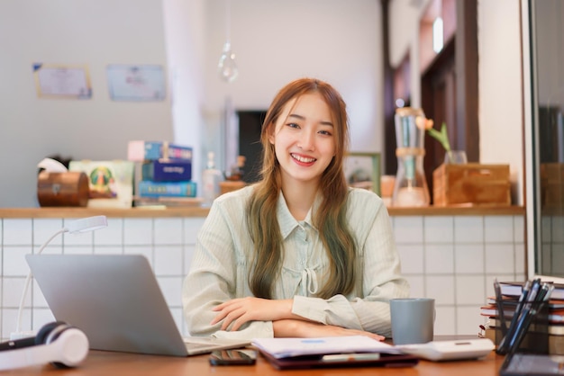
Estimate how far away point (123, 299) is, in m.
1.314
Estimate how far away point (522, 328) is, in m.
1.329
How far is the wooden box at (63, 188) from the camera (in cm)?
326.2
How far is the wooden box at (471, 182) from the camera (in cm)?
332.0
